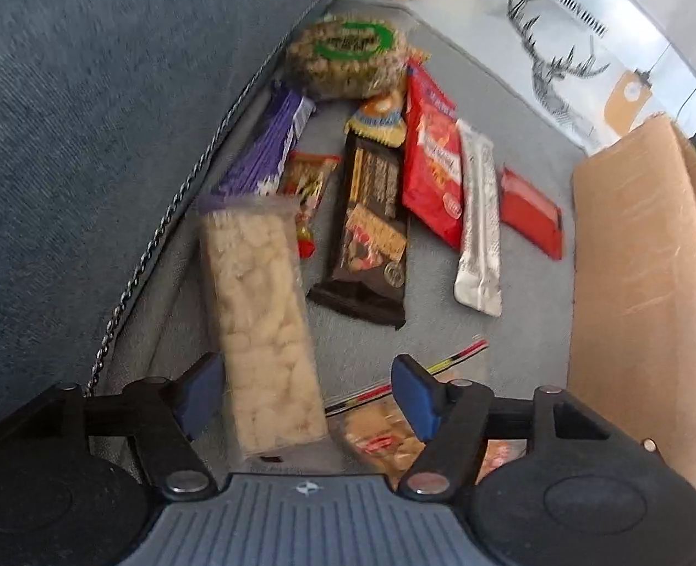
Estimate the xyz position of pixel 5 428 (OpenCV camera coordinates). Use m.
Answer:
(-0.071, 0.033, 0.060)

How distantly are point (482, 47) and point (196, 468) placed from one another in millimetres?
572

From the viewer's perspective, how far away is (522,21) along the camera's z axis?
0.433m

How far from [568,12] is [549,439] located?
0.581 meters

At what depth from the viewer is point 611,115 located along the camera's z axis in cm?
49.8

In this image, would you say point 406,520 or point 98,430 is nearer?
point 406,520

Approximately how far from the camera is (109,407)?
79mm

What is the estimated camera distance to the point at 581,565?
1.57 inches

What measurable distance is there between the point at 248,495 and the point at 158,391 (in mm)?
44

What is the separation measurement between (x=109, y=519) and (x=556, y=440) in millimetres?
81

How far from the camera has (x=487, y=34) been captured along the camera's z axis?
17.77 inches

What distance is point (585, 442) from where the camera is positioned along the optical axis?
68 millimetres

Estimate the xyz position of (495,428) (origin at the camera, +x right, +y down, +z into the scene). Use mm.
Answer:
(36, 35, 91)

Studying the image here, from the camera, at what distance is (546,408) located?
0.278ft

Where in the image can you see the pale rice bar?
(262, 325)

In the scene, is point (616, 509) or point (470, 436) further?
point (470, 436)

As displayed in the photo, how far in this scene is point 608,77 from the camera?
0.456 m
